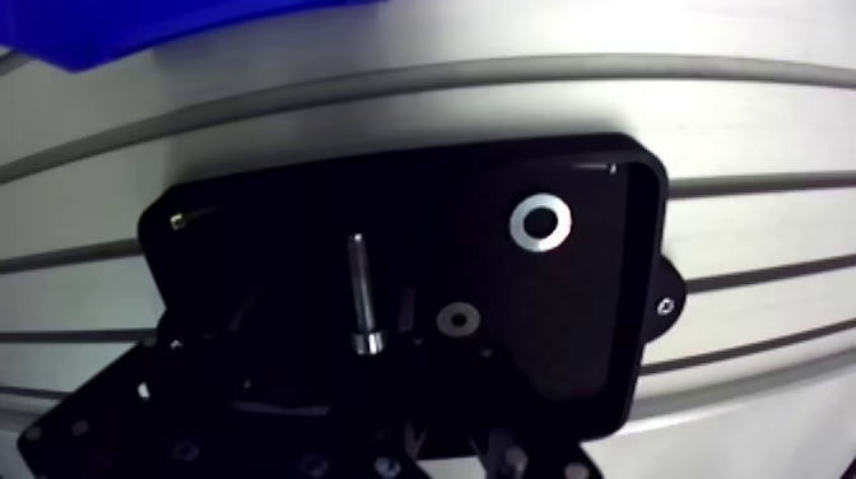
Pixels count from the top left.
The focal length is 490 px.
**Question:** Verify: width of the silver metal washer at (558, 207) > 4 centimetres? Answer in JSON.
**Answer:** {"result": false}

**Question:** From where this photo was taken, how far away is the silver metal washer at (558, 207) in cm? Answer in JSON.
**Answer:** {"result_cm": 17.4}

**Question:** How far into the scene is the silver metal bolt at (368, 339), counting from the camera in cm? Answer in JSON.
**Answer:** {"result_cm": 19.2}

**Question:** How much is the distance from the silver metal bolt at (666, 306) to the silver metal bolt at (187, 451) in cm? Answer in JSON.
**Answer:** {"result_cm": 18.9}

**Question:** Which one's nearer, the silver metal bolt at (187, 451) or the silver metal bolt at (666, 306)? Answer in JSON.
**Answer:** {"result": "silver metal bolt at (187, 451)"}

